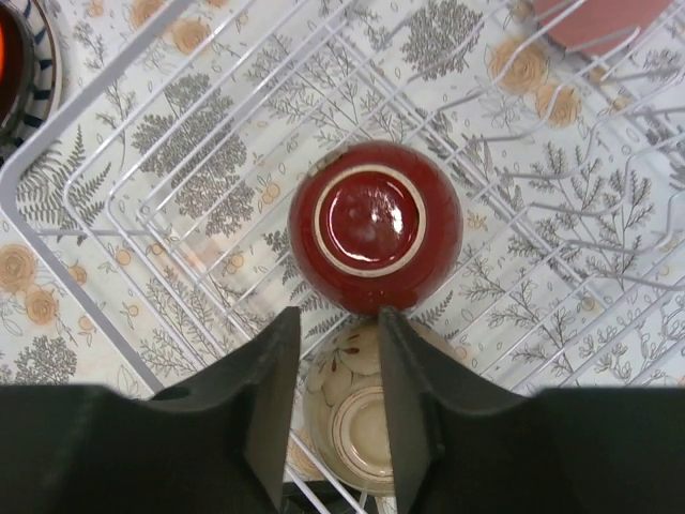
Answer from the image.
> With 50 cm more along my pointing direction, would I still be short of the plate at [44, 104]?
no
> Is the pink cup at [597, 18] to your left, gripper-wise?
no
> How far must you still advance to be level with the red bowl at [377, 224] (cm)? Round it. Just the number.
8
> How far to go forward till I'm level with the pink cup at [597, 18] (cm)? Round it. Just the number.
19
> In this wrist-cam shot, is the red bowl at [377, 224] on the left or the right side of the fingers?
right
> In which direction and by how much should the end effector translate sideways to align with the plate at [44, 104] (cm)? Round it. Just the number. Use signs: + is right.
-23
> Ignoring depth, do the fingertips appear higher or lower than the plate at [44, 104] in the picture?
lower
